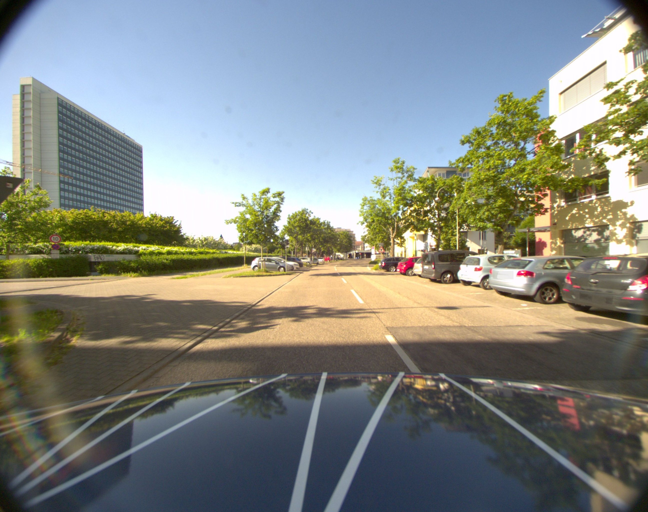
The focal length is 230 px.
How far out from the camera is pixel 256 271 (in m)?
19.8

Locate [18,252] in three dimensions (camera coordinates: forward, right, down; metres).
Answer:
(17.79, -24.00, -0.50)

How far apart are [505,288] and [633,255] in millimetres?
13240

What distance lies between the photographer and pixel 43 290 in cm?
1037

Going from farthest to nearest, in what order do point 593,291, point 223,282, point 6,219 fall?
1. point 6,219
2. point 223,282
3. point 593,291

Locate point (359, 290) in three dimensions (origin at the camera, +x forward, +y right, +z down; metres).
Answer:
(11.86, 1.81, 1.65)

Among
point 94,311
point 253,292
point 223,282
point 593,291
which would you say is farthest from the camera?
point 223,282

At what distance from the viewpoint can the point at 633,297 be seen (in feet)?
15.0

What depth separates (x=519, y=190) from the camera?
56.4 feet

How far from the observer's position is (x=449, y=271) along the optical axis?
39.0 ft

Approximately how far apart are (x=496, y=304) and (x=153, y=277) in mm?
20070

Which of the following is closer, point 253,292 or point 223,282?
point 253,292

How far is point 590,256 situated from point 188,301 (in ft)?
79.0

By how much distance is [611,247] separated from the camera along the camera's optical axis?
13915 mm

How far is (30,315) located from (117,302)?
193 centimetres

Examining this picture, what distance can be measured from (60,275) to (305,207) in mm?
33644

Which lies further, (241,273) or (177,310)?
(241,273)

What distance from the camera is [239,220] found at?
61.3ft

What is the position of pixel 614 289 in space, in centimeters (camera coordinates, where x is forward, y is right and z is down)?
(488, 619, 66)

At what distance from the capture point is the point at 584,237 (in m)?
15.5

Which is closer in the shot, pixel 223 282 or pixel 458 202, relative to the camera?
pixel 223 282

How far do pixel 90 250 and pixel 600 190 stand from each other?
3644cm

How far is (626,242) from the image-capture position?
43.6 ft
